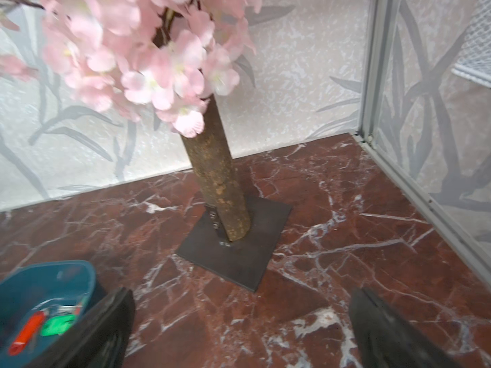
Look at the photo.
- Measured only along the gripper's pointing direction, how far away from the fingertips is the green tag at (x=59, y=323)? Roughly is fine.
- Around 13 centimetres to go.
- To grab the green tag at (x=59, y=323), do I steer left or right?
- Left for the green tag at (x=59, y=323).
